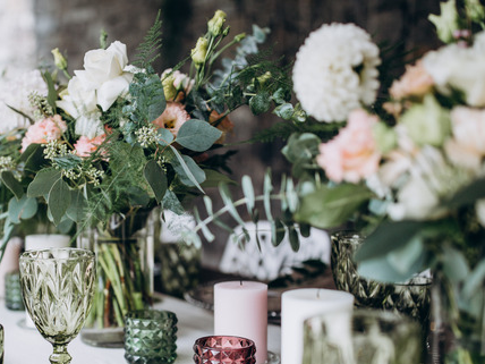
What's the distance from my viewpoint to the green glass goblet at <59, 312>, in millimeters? 1168 millimeters
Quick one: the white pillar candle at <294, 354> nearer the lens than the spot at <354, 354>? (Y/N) N
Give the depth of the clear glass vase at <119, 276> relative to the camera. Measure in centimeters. 142.8 centimeters
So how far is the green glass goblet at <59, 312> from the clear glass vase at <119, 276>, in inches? 10.6 inches
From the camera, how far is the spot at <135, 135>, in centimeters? 125.2 centimeters
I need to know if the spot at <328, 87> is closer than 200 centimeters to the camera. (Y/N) Y
